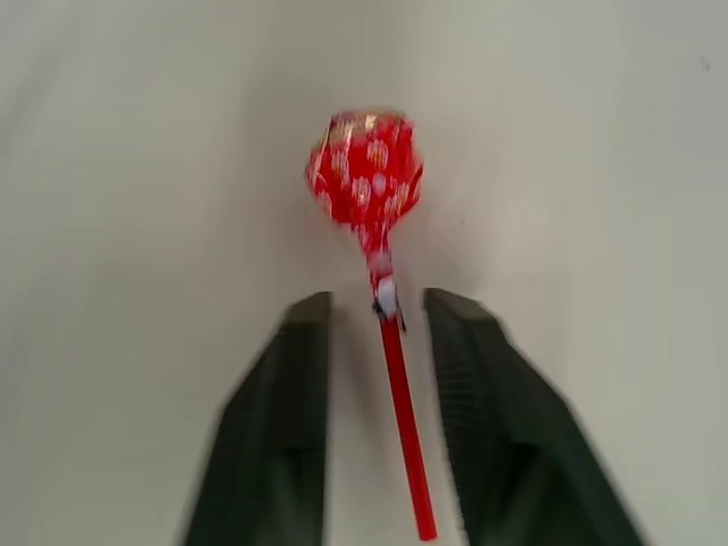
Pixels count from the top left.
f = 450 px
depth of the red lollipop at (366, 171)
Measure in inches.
3.7
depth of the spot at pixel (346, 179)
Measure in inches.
3.8
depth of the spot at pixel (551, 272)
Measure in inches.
4.4
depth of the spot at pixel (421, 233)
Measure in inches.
4.4
